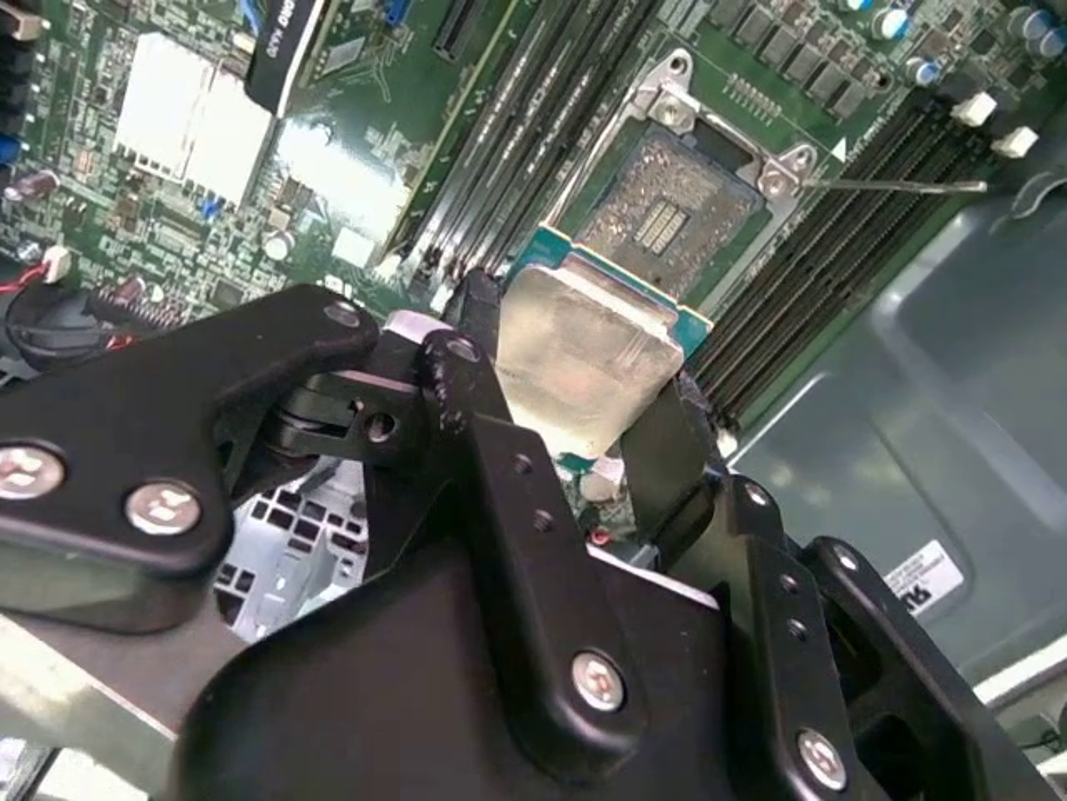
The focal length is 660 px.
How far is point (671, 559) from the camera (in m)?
0.121
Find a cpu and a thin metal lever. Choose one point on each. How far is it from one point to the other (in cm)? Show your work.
Cpu: pixel (587, 354), depth ≈ 14.5 cm
Thin metal lever: pixel (892, 186), depth ≈ 23.4 cm
Offset in the image plane ≈ 13.4 cm
Depth offset = 23.4 − 14.5 = 8.9 cm
Straight-line distance = √(offset in the image plane² + depth offset²) = √(13.4² + 8.9²) = 16.1 cm
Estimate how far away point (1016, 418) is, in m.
0.191
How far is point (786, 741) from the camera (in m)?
0.066
